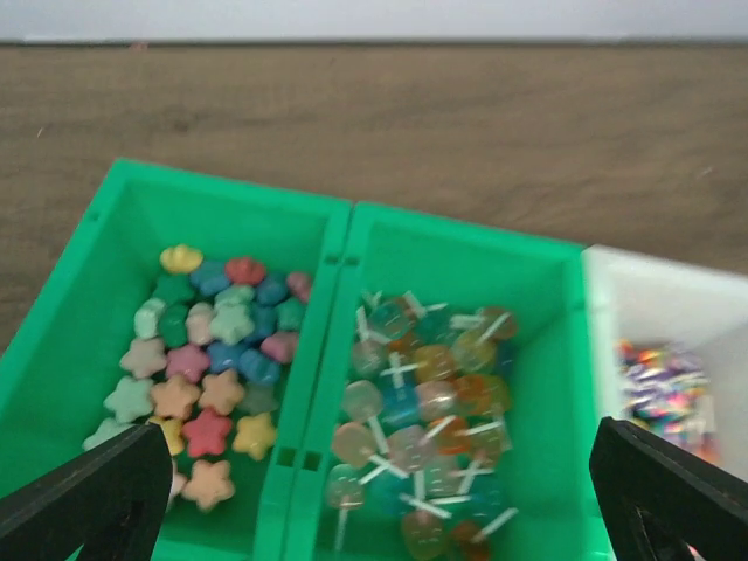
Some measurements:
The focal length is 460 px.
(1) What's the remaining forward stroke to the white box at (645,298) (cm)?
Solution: Approximately 15 cm.
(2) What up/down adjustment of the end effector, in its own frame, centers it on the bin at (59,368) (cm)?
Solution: It's 4 cm down.
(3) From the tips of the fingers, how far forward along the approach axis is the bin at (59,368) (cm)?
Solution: Still 9 cm.
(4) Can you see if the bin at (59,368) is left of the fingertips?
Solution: Yes.
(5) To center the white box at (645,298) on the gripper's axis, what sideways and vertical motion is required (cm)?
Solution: Shift 15 cm right and 4 cm down.
